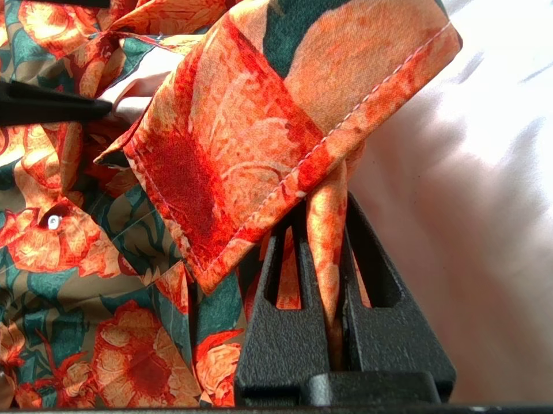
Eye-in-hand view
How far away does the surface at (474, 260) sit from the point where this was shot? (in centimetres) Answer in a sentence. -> The z-distance from the camera to the surface at (474, 260) is 19.9 cm.
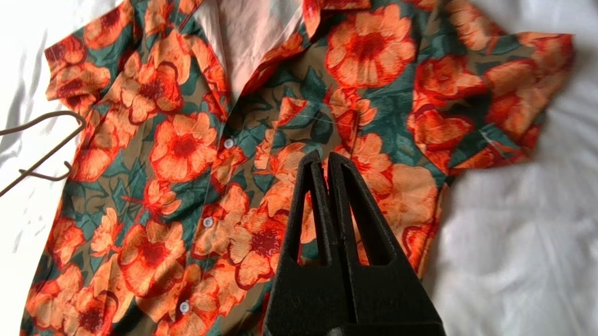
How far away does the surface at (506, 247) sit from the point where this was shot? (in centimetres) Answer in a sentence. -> The z-distance from the camera to the surface at (506, 247) is 32.2 cm.
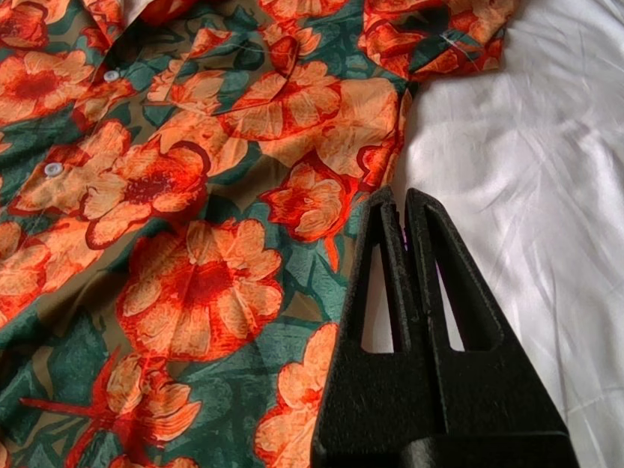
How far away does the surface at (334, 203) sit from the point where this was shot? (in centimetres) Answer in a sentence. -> The z-distance from the camera to the surface at (334, 203) is 33.9 cm.
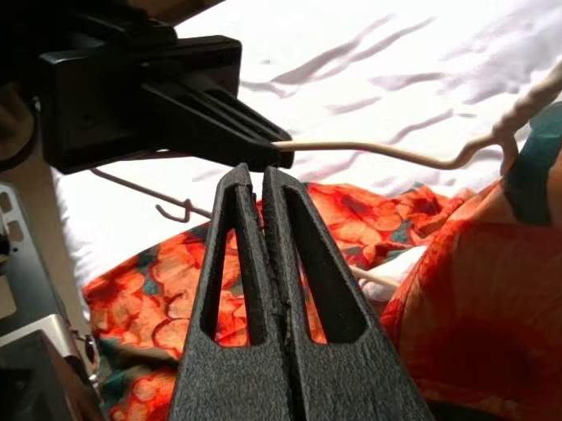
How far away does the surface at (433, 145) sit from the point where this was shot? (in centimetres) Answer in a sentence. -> The z-distance from the camera to the surface at (433, 145) is 61.5 cm.
